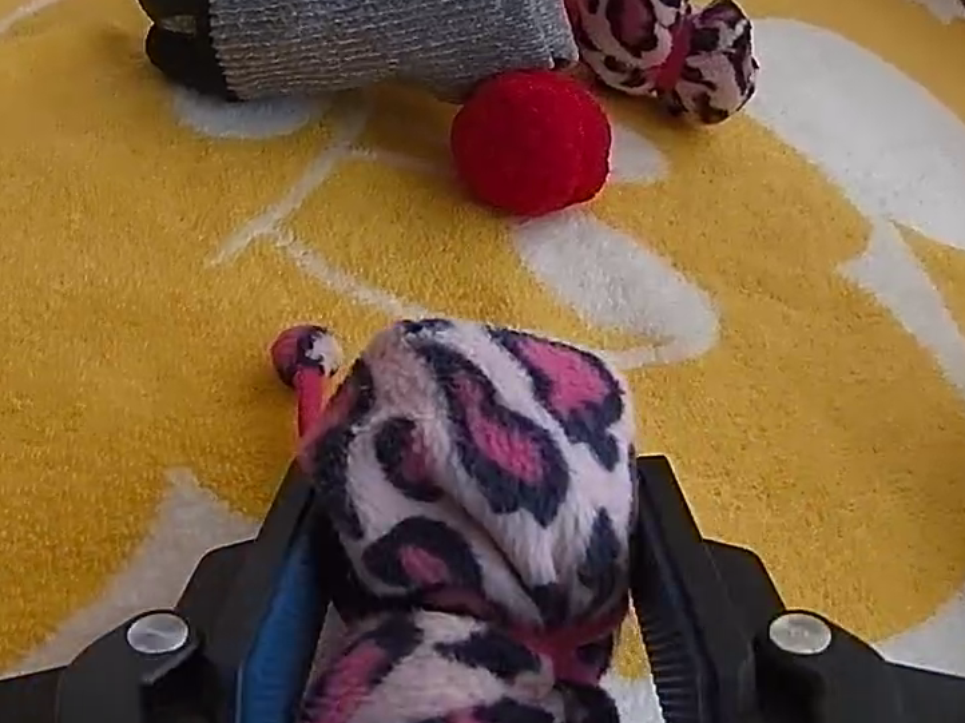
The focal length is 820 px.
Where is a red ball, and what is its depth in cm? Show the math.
Location: (532, 140)
Opposite edges: (452, 159), (611, 127)
Apparent size = √((611 - 452)² + (159 - 127)²) = 162 px
True size ≈ 4.1 cm
Distance from the camera = focal length · true size / apparent size = 820 · 4.1 / 162 = 20.8 cm
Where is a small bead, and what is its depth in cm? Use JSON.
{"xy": [305, 352], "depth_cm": 15.8}
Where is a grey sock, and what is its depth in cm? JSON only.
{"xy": [373, 7], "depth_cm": 18.9}
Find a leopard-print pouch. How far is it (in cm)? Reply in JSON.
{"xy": [469, 608], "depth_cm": 9.2}
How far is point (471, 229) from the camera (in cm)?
20.7
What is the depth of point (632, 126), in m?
0.26
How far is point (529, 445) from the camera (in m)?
0.10
